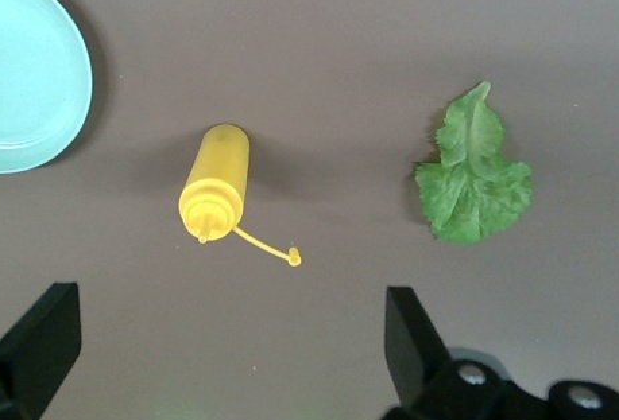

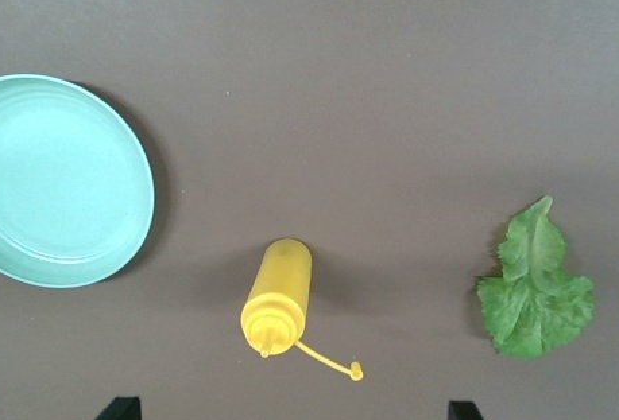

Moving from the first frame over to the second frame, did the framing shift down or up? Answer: up
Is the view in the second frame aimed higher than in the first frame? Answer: yes
